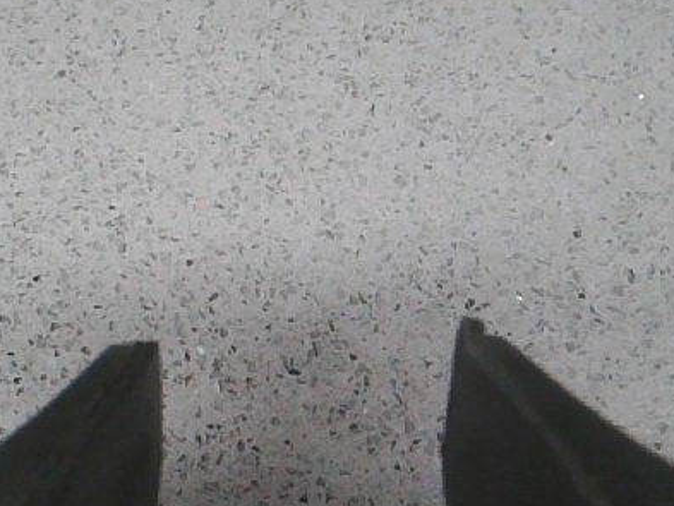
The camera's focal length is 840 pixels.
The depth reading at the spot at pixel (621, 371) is 253 mm.
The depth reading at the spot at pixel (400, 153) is 270 mm.
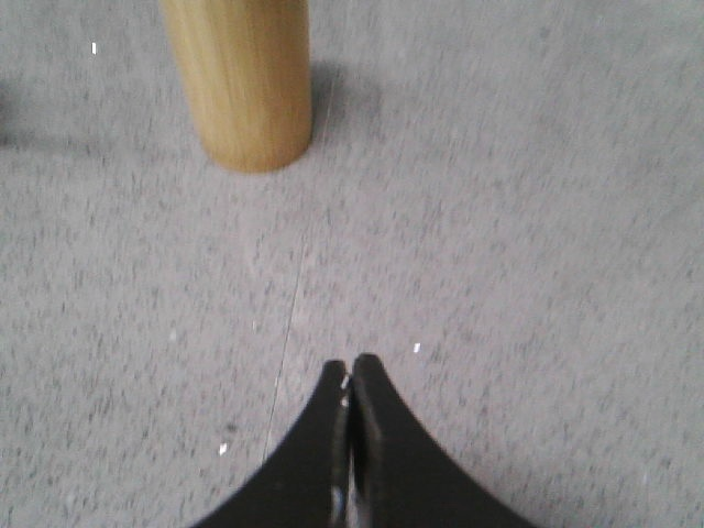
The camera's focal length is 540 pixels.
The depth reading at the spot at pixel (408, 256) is 331 mm.
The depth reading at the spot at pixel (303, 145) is 370 mm.
